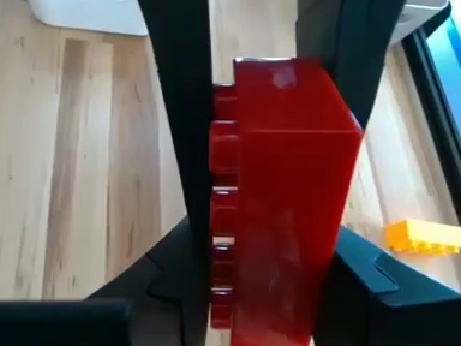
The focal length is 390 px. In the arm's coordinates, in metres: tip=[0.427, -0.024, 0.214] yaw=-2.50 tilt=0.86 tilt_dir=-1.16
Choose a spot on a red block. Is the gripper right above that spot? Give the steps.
Red block: at (286, 133)
Where the gripper would land: (254, 220)
Offset right in the image ≈ -0.013 m (as if seen from straight overhead; perspective puts the point's pixel right of the landing spot)
Offset up in the image ≈ -0.003 m
Image right, in the arm's axes = (cos(yaw), sin(yaw)) = (cos(-2.50), sin(-2.50)) = (-0.801, -0.598)
Image up, in the arm's axes = (-sin(yaw), cos(yaw)) = (0.598, -0.801)
Move = offset right * image right + offset up * image up = -0.013 * (-0.801, -0.598) + (-0.003) * (0.598, -0.801) = (0.009, 0.010) m
New position = tip + move = (0.427, -0.024) + (0.009, 0.010) = (0.436, -0.014) m
Length of the move = sqrt(0.009^2 + 0.010^2) = 0.013 m
Lined up (within 0.02 m)? 0.013 < 0.02, so yes
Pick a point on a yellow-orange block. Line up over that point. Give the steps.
Yellow-orange block: at (414, 236)
Where the gripper would land: (254, 220)
Offset right in the image ≈ 0.228 m
Offset up in the image ≈ 0.062 m (as if seen from straight overhead; perspective puts the point's pixel below the landing spot)
Image right, in the arm's axes = (cos(yaw), sin(yaw)) = (cos(-2.50), sin(-2.50)) = (-0.801, -0.598)
Image up, in the arm's axes = (-sin(yaw), cos(yaw)) = (0.598, -0.801)
Move = offset right * image right + offset up * image up = 0.228 * (-0.801, -0.598) + 0.062 * (0.598, -0.801) = (-0.146, -0.186) m
New position = tip + move = (0.427, -0.024) + (-0.146, -0.186) = (0.281, -0.210) m
Length of the move = sqrt((-0.146)^2 + (-0.186)^2) = 0.236 m
Lined up before moving (within 0.02 m)? 0.236 >= 0.02, so no
